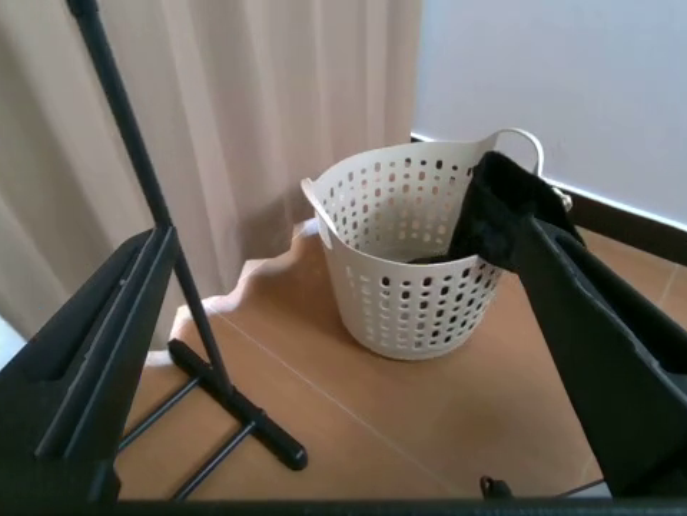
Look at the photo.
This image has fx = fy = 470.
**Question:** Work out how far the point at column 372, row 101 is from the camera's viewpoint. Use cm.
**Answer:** Approx. 130.2 centimetres.

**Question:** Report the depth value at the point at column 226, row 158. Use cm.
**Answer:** Approx. 99.9 centimetres.

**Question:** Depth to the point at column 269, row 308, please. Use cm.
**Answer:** Approx. 114.7 centimetres.

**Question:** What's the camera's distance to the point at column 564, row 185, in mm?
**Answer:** Approx. 1292 millimetres.

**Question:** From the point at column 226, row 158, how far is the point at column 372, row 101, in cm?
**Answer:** Approx. 49.9 centimetres.

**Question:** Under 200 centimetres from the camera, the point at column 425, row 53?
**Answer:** Yes.

